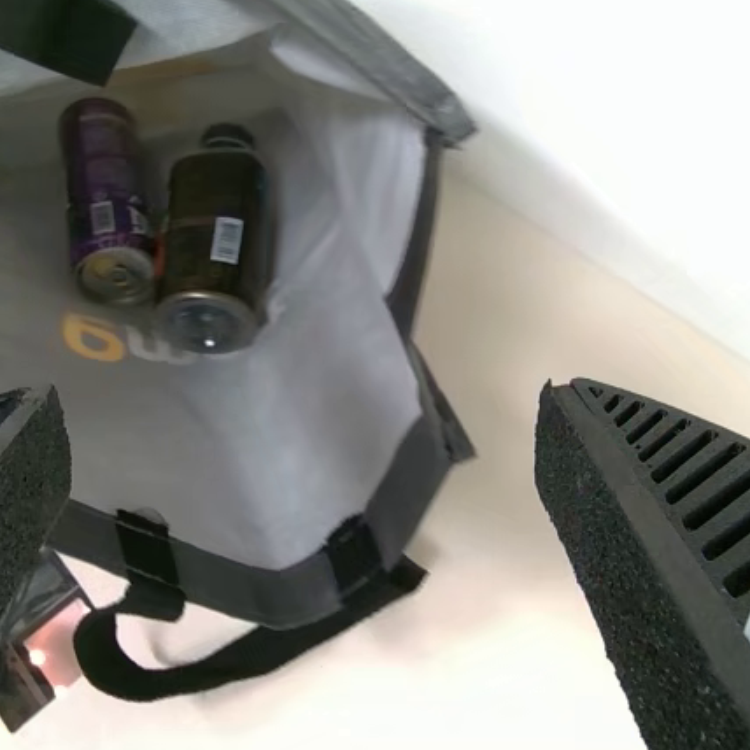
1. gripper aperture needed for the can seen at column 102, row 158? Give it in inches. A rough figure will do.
2 inches
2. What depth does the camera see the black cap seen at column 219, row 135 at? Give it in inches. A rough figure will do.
19 inches
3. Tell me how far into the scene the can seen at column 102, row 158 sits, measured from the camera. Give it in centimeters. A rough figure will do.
45 centimeters
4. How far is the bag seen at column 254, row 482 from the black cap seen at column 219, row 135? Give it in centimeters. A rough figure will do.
25 centimeters
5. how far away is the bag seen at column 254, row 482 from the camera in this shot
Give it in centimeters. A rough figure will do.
38 centimeters
